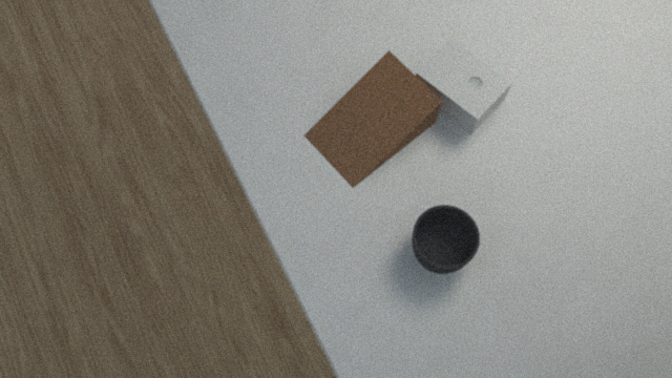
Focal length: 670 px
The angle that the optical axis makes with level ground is 68°.
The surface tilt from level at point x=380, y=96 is 21°.
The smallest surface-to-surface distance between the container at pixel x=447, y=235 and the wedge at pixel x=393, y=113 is 100 millimetres.
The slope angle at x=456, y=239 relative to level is 0°.
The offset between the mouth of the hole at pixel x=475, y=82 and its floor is 4 millimetres.
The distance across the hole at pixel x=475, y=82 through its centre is 20 millimetres.
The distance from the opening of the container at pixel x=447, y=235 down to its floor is 39 millimetres.
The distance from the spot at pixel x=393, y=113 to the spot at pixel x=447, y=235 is 186 millimetres.
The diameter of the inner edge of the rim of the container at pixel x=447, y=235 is 79 millimetres.
